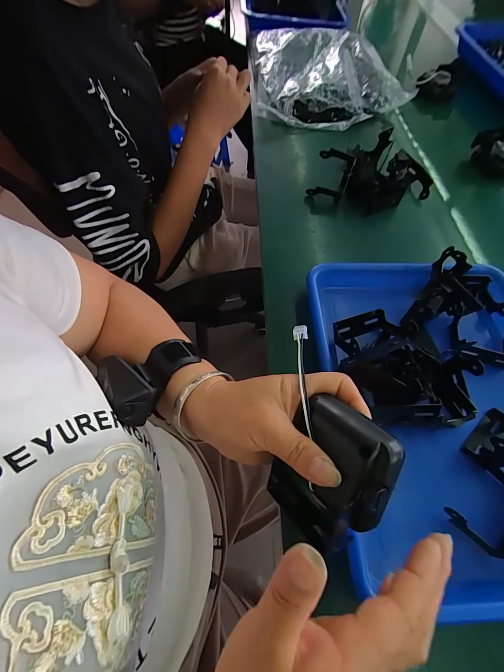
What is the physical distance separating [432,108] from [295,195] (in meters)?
0.435

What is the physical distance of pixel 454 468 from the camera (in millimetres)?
298

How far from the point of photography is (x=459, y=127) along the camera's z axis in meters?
0.677

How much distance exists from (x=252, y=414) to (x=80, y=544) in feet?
0.401

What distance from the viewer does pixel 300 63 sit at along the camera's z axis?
64.2cm

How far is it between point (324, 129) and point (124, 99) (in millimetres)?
356

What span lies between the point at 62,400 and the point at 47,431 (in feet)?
0.079

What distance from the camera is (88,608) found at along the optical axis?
0.549 ft

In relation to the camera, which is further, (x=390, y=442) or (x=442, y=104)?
(x=442, y=104)

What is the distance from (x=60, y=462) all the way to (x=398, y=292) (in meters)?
0.379

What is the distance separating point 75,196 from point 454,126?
0.783 meters

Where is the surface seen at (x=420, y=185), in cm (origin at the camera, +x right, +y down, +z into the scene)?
(26.9, -24.0, 49.3)

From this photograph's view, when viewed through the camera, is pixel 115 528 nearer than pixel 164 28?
Yes

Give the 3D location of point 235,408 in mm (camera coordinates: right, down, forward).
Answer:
(-11, 50, 215)

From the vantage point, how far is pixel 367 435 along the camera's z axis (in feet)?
0.612

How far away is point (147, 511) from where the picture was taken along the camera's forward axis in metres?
0.224

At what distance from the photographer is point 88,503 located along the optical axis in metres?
0.184

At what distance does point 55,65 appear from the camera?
0.397 metres

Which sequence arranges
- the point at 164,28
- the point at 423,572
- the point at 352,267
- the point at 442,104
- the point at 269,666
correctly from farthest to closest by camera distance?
the point at 164,28 > the point at 442,104 > the point at 352,267 > the point at 423,572 > the point at 269,666

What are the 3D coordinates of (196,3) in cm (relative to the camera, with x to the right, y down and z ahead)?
(-20.7, -124.4, 115.7)

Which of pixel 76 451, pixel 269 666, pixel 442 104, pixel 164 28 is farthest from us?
pixel 164 28

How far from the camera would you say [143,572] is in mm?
206

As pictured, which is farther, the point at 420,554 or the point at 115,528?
the point at 115,528
